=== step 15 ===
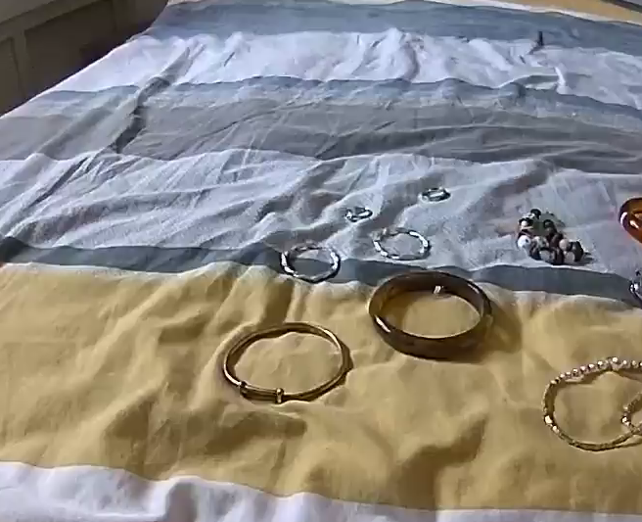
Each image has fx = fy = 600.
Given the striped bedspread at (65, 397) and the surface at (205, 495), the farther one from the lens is the striped bedspread at (65, 397).
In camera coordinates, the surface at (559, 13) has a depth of 126 centimeters.
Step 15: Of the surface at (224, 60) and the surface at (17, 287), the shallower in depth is the surface at (17, 287).
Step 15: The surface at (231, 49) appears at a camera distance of 102 centimeters.
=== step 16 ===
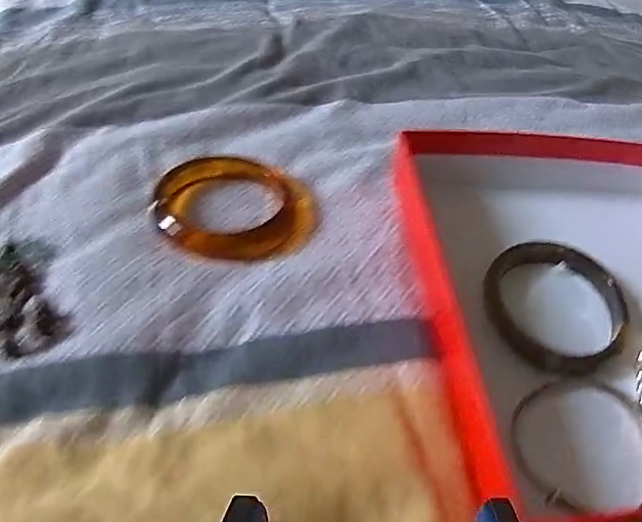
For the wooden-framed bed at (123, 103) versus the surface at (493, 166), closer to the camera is the surface at (493, 166).
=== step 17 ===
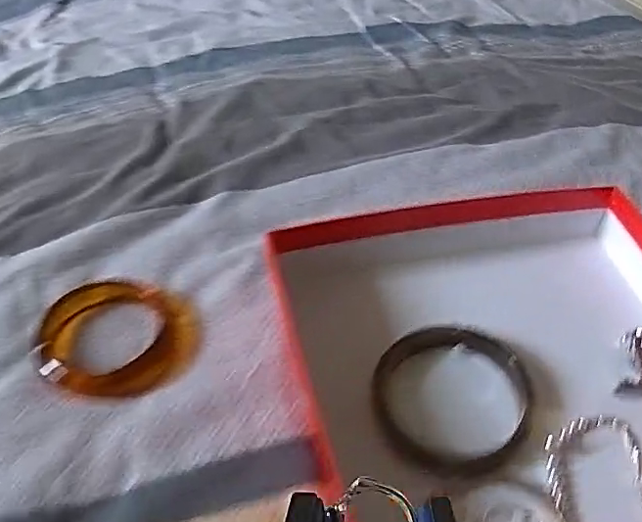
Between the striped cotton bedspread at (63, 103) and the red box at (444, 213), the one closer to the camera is the red box.
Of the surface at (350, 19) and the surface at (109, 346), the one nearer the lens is the surface at (109, 346).
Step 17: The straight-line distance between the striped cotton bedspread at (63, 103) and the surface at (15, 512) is 40 centimeters.
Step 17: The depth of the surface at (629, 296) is 31 centimeters.
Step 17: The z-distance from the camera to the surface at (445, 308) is 31 centimeters.
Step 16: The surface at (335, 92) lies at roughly 40 centimeters from the camera.
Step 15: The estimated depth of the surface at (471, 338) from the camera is 34 centimeters.
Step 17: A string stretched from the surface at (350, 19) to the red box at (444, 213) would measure 42 centimeters.
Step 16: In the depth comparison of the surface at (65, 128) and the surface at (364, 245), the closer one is the surface at (364, 245).
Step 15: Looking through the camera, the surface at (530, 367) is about 32 centimeters away.
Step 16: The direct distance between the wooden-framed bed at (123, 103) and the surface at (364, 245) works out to 20 centimeters.
